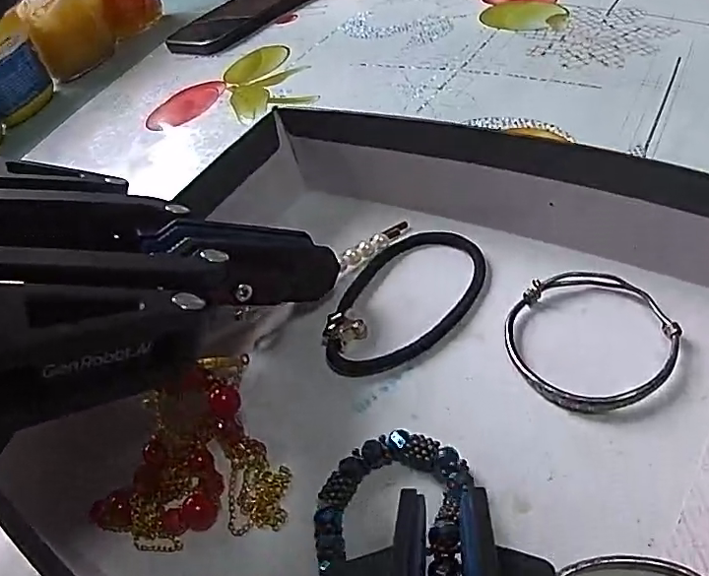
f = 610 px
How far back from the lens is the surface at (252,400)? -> approx. 182 mm
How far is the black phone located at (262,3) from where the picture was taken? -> approx. 447 mm
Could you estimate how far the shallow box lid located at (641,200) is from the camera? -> approx. 161 mm
